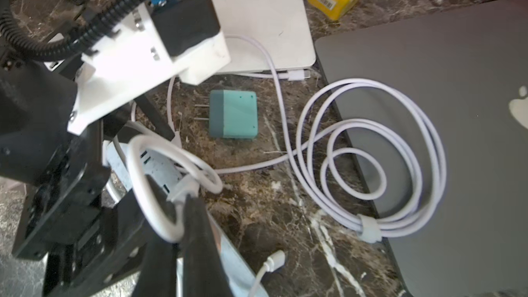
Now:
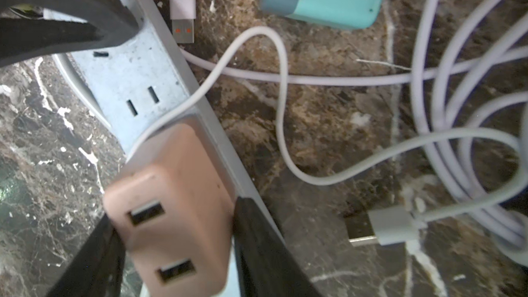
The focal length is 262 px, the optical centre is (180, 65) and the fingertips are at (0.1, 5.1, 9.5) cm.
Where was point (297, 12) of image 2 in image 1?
[225, 134]
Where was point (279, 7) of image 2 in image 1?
[216, 133]
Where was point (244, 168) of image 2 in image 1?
[222, 230]
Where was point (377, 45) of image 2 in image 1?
[270, 143]
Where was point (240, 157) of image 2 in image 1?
[219, 226]
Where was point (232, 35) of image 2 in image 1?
[199, 152]
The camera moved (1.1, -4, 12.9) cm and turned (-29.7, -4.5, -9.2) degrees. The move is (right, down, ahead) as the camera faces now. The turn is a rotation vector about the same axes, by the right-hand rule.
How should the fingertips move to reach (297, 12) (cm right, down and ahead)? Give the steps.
Same point in image 1: (225, 134)
Lens distortion: small
Corrected for the turn = (225, 134) rotated by (29.7, 4.5, 9.2) degrees = (246, 4)
Parallax in x = 246 - 297 = -51 px
Pixels from centre = 246 - 180 = 66 px
Depth = (focal length * move right - pixels from centre * move ahead) / parallax = (262 * 1.1 - 66 * 12.9) / (-51) = (288.2 - 851.4) / (-51) = -563.2 / (-51) = 11.0 cm
Right of the camera = (x - centre x) * depth / focal length = (297 - 180) * 11.0 / 262 = 4.9 cm
Down from the camera = (y - centre y) * depth / focal length = (12 - 65) * 11.0 / 262 = -2.2 cm
Offset = (right, down, depth) - fingertips = (4.9, -2.2, 11.0) - (0.1, 5.1, 9.5) = (4.8, -7.3, 1.5) cm
Would closing now pinch that exact spot? no
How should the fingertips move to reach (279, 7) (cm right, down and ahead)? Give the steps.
Same point in image 1: (216, 133)
Lens distortion: small
Corrected for the turn = (216, 133) rotated by (29.7, 4.5, 9.2) degrees = (237, 1)
Parallax in x = 237 - 279 = -42 px
Pixels from centre = 237 - 180 = 57 px
Depth = (focal length * move right - pixels from centre * move ahead) / parallax = (262 * 1.1 - 57 * 12.9) / (-42) = (288.2 - 735.3) / (-42) = -447.1 / (-42) = 10.6 cm
Right of the camera = (x - centre x) * depth / focal length = (279 - 180) * 10.6 / 262 = 4.0 cm
Down from the camera = (y - centre y) * depth / focal length = (7 - 65) * 10.6 / 262 = -2.3 cm
Offset = (right, down, depth) - fingertips = (4.0, -2.3, 10.6) - (0.1, 5.1, 9.5) = (3.9, -7.4, 1.1) cm
Would closing now pinch that exact spot? no
